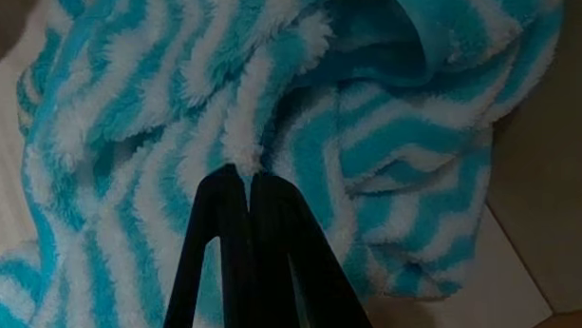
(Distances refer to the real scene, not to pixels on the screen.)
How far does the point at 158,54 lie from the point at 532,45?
0.363ft

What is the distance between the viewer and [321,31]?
0.560ft

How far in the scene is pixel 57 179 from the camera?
0.176 m

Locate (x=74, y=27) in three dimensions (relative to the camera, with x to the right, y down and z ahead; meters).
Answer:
(-0.073, -0.046, 0.201)

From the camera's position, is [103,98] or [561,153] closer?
[103,98]

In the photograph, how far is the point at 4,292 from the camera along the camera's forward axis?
0.662 ft

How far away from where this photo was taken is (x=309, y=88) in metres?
0.188

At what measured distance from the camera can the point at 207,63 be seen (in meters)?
0.167

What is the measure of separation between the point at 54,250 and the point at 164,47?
0.070 meters

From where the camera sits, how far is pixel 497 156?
0.283 meters

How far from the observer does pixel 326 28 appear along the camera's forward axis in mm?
172

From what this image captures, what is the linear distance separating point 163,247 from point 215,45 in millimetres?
56

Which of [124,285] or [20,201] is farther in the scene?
[20,201]

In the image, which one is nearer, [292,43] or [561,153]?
[292,43]

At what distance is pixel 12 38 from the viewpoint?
0.891ft

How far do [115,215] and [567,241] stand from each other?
191 millimetres

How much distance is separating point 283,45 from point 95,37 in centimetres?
6.4

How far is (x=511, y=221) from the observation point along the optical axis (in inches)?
11.49

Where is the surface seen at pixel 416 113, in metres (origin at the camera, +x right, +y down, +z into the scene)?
(0.036, -0.015, 0.192)

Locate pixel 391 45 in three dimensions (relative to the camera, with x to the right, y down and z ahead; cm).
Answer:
(2.7, -3.3, 18.3)

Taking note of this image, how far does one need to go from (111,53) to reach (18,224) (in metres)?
0.102
